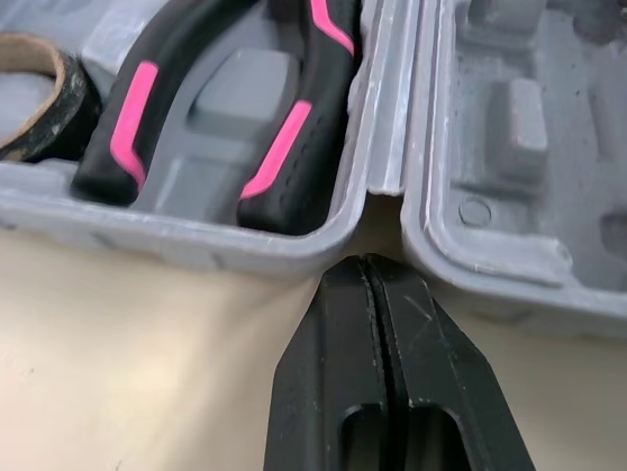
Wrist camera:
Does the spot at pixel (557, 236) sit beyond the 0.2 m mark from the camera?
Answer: Nope
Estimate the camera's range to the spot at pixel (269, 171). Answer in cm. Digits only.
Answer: 8.9
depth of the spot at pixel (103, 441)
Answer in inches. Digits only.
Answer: 3.7
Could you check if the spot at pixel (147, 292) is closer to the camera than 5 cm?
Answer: Nope
